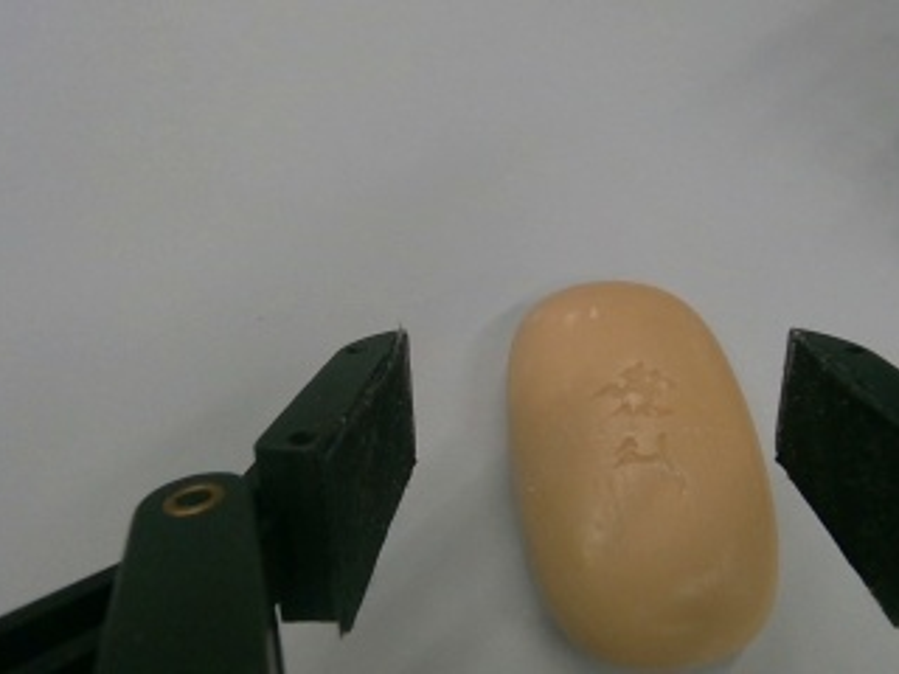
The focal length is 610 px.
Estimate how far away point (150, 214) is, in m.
0.181
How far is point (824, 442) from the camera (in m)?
0.087
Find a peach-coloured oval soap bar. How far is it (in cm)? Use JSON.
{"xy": [641, 467], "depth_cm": 12.8}
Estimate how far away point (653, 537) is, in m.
0.122
